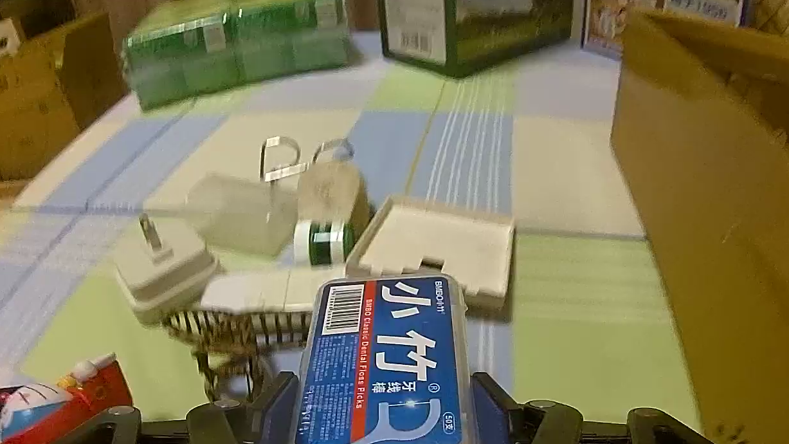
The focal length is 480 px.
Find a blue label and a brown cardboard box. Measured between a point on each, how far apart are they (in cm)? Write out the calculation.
Blue label: at (382, 380), depth ~ 12.8 cm
Brown cardboard box: at (757, 157), depth ~ 14.3 cm
Gap in the image plane ~ 16.4 cm
Depth gap = 14.3 - 12.8 = 1.5 cm
Total distance = sqrt(gap in the image plane**2 + depth gap**2) = sqrt(16.4**2 + 1.5**2) = 16.5 cm
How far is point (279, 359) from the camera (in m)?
0.24
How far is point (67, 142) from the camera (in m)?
1.00
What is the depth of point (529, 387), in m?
0.22
